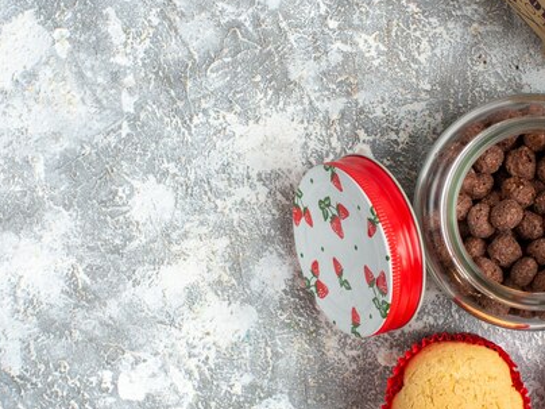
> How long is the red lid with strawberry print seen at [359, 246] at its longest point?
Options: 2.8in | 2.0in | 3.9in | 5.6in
2.8in
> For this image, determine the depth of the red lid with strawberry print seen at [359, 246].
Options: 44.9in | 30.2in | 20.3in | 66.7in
20.3in
